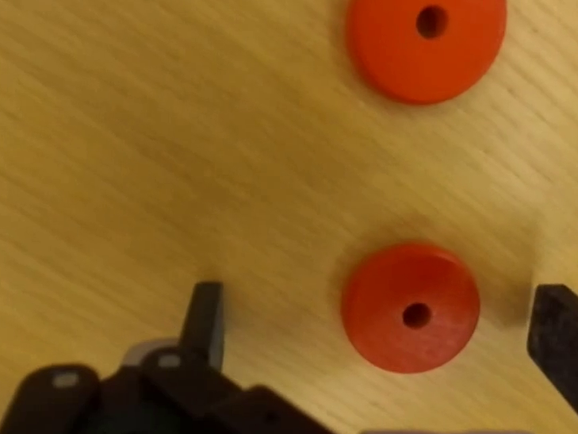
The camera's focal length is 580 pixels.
The distance of the surface at x=361, y=32 from the surface at x=23, y=309 is about 4.5 in.
In camera coordinates, the surface at x=419, y=214 has a depth of 6.3 in.
Behind the surface at x=189, y=1, at a greater camera distance, sits the surface at x=502, y=240, by 1.0 in.
Relative to the camera, the surface at x=171, y=223 sits at a depth of 6.1 in.
Weighing the surface at x=361, y=32 against the surface at x=23, y=309 for camera distance, the nearer is the surface at x=361, y=32.
